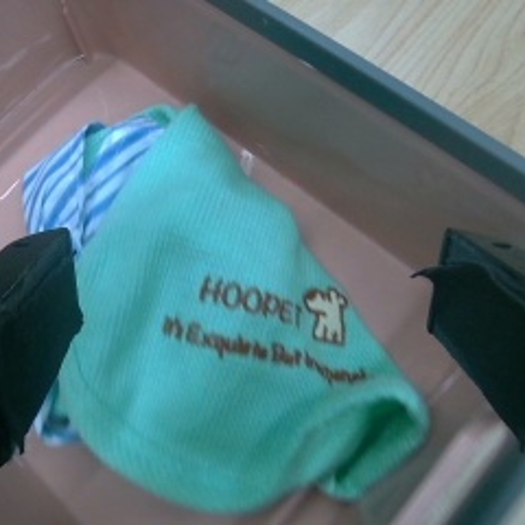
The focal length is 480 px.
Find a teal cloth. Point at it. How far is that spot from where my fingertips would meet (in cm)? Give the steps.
Where the fingertips would meet: at (263, 271), depth ≈ 11.2 cm
Teal cloth: at (235, 394), depth ≈ 19.1 cm
Ahead = object depth - fingertip depth = 19.1 - 11.2 = 7.9 cm
Right of the fingertips ≈ -0.4 cm
Down from the fingertips ≈ 5.1 cm
Total distance = √(ahead² + right² + down²) = √(7.9² + (-0.4)² + 5.1²) = 9.4 cm
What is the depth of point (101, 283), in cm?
20.2
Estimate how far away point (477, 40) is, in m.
0.250
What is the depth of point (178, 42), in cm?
21.5
